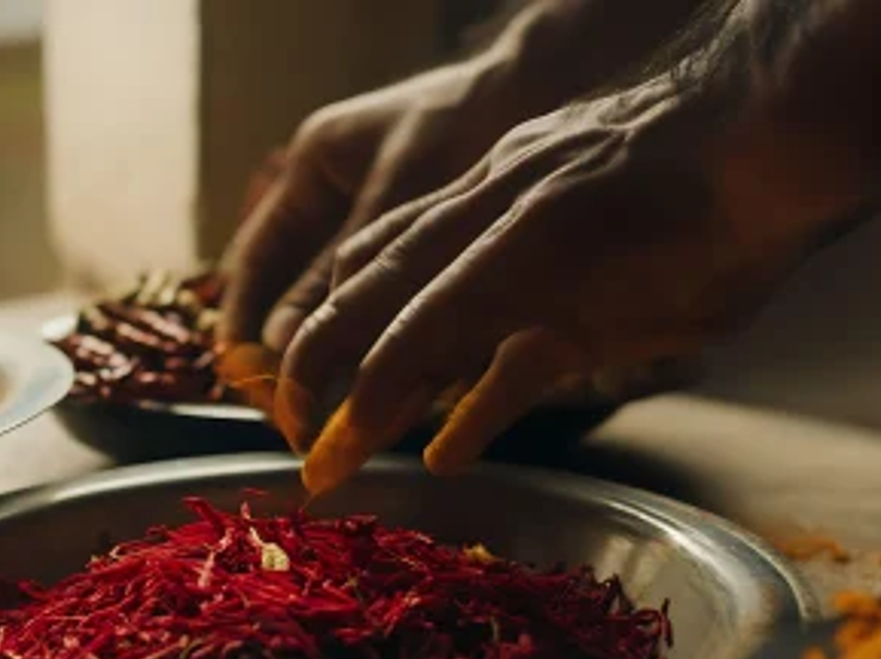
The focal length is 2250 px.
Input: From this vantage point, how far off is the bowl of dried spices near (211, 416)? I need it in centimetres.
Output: Estimated at 77.3 cm.
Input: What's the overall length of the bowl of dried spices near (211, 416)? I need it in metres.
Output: It measures roughly 0.232 m.
